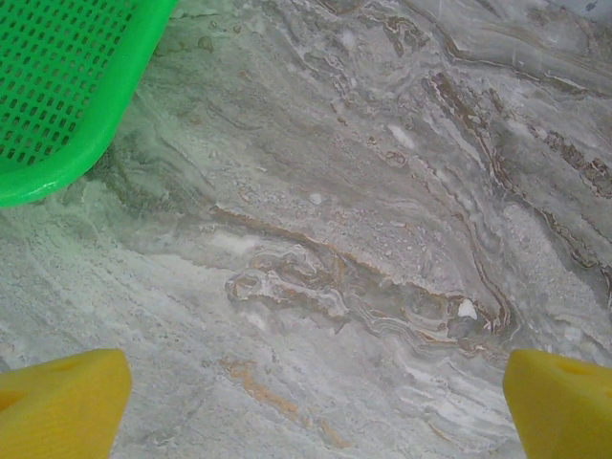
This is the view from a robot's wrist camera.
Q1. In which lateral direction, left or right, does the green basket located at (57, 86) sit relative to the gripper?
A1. Left

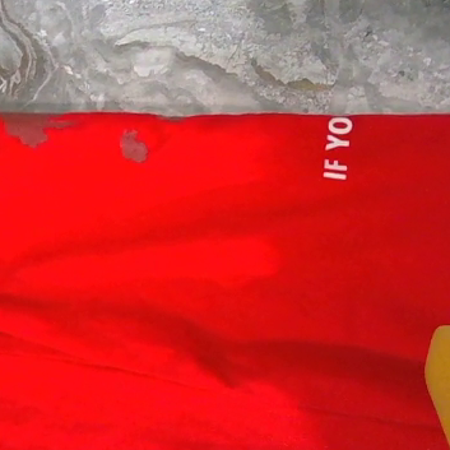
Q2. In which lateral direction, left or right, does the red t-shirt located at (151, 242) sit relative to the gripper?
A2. Left

